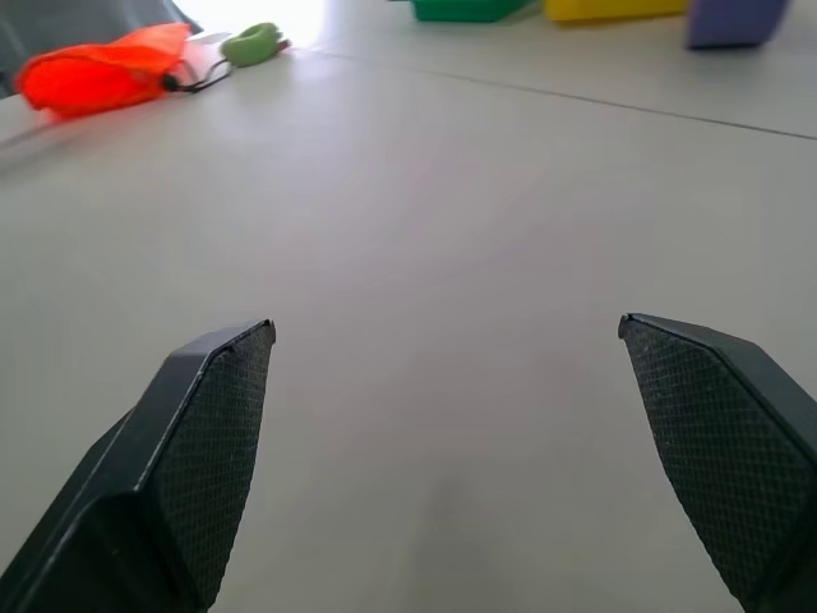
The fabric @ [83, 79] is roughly 65mm across.
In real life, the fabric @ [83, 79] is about 157mm long.
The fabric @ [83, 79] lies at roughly 485mm from the camera.
